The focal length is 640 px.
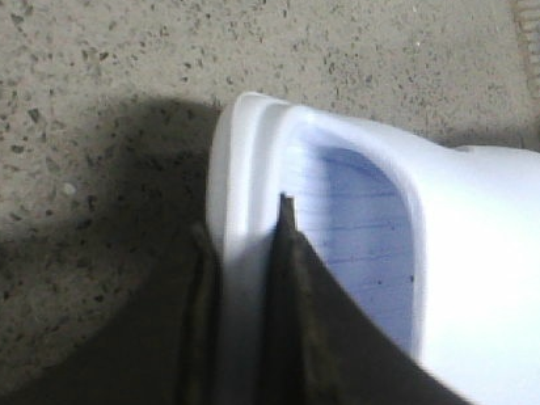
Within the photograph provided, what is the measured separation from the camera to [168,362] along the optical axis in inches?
2.94

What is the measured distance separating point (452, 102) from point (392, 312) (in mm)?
169

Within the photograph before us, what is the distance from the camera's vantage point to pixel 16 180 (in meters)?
0.134

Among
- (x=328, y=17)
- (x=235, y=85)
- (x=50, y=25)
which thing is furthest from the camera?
(x=328, y=17)

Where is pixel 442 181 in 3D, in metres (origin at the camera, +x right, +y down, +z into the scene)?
(0.043, -0.005, 0.164)

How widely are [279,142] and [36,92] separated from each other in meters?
0.055

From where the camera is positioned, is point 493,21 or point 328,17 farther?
point 493,21

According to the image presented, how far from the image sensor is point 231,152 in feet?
0.422

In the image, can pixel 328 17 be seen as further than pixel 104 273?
Yes

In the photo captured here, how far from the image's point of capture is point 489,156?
0.668ft

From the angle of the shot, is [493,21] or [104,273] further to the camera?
[493,21]

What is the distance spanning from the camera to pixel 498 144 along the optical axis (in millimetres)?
340

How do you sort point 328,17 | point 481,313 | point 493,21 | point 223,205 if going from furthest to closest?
point 493,21 > point 328,17 > point 481,313 > point 223,205

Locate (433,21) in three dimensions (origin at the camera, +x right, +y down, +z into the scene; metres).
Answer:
(0.079, -0.088, 0.308)

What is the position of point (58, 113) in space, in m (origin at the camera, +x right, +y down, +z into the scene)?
(-0.048, -0.020, 0.143)

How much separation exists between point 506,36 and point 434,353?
28.3 centimetres

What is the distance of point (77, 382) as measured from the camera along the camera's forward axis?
70 mm

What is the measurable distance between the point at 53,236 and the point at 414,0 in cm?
22.1

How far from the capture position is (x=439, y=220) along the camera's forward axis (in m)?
0.159

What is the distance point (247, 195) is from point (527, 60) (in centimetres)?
33.5

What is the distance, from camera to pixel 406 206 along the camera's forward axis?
0.161 m

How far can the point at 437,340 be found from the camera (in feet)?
0.522
